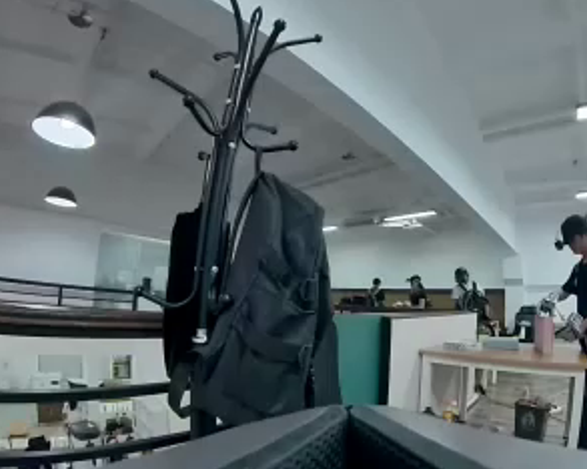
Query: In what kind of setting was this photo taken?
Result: A large indoor workspace
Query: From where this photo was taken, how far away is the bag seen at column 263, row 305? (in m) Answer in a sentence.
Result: It's roughly 0.40 meters from the lens.
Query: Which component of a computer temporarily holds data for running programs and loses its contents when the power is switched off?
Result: Random-access memory (RAM)
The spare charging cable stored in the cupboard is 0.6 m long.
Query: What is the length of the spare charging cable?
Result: 0.6 m
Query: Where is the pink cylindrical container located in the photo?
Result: On the wooden-edged table
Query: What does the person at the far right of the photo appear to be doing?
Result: The person appears to be working with their hands at a table while wearing a device on their head.
